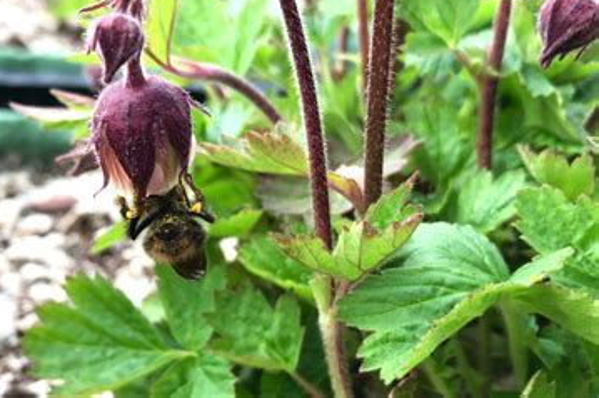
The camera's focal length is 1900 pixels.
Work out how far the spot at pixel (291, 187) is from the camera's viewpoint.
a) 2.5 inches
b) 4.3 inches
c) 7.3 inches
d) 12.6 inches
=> d)
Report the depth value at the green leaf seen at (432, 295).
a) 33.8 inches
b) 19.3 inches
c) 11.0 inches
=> c)
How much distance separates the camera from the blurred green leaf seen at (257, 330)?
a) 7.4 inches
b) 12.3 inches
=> b)
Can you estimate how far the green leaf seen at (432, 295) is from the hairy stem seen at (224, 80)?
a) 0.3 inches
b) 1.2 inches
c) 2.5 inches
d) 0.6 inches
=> c)
